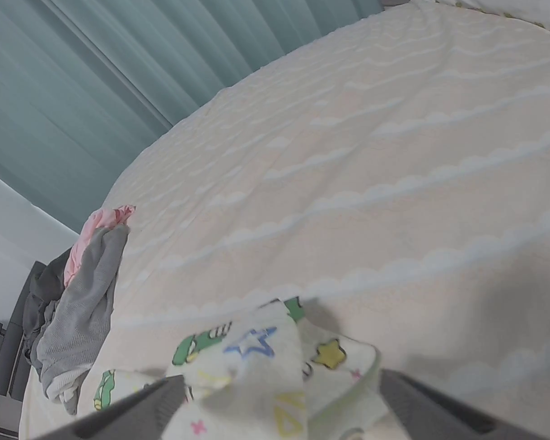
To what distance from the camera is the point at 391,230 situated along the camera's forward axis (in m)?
0.165

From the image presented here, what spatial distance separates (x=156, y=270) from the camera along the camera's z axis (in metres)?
0.309

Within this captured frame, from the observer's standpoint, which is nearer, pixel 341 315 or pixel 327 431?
pixel 327 431

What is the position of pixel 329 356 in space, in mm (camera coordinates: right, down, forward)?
(33, 81, 123)

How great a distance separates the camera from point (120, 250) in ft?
1.444

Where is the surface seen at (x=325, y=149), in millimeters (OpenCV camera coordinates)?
(58, -83, 268)

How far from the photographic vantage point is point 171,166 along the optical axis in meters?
0.622

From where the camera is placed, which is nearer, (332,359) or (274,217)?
(332,359)

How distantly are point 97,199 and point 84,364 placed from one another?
1925 millimetres

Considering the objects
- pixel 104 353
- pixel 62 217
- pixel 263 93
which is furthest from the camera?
pixel 62 217

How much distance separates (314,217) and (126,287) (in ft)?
1.107

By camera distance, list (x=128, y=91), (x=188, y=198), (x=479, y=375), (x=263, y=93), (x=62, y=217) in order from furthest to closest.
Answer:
(x=62, y=217) → (x=128, y=91) → (x=263, y=93) → (x=188, y=198) → (x=479, y=375)

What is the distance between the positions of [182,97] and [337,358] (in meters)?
1.473

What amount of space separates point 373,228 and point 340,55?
0.515 m

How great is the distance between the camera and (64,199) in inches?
65.53

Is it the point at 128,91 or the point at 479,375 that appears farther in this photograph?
the point at 128,91

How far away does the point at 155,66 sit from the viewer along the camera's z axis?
1083mm

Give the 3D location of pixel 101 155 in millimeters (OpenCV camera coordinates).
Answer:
(-1208, -493, 1422)

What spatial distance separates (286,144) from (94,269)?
43.9 cm

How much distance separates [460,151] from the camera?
17.3 cm

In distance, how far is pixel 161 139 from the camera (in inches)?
42.52

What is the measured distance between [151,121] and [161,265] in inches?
52.55

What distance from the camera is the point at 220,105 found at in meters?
0.771
